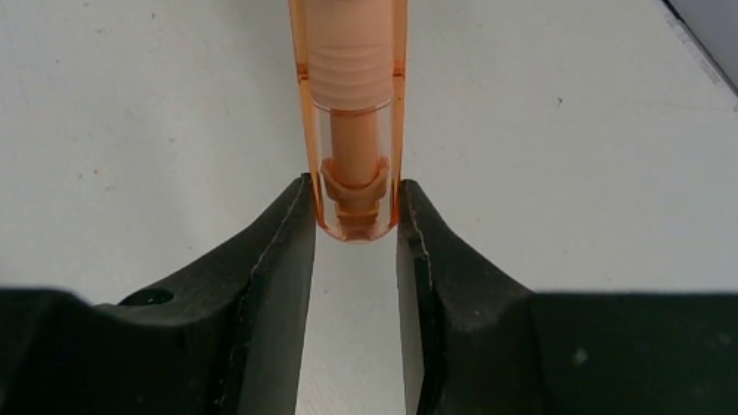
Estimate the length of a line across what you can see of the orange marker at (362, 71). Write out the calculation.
True span ≈ 2.4 cm
Endpoints: (297, 71), (403, 71)
Span in pixels = 403 − 297 = 106 px
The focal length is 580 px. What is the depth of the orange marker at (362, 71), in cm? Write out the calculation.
Depth = focal length × true span ÷ span in pixels = 580 × 2.4 ÷ 106 = 13.1 cm
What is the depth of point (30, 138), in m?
0.335
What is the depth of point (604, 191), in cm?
43.4
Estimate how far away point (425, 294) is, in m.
0.078
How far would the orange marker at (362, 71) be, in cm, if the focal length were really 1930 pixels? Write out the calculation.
Depth = focal length × true span ÷ span in pixels = 1930 × 2.4 ÷ 106 = 43.7 cm
